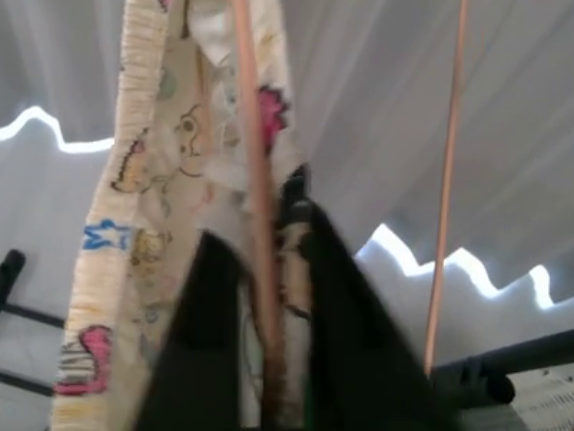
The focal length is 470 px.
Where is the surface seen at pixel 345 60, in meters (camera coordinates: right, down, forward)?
(0.099, -0.271, 0.834)

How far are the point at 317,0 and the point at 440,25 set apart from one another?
0.188 metres

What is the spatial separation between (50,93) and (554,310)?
1.430 m

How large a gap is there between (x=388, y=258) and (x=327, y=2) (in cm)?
71.9

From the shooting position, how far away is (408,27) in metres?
0.740

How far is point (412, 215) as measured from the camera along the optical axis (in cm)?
122.2

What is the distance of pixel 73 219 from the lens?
1.089m

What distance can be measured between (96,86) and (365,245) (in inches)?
30.96

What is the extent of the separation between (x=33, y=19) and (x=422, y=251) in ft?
3.494

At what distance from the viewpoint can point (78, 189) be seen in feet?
3.661

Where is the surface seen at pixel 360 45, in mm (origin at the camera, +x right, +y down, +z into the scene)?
(118, -285, 798)

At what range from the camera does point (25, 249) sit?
1027 mm

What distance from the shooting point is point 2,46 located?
36.12 inches

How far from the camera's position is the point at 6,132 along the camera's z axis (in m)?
1.115

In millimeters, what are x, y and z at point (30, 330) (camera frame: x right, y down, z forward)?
(-573, 257, 962)

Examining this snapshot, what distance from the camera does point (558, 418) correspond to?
76.4 cm

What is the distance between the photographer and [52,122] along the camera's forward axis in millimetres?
1153
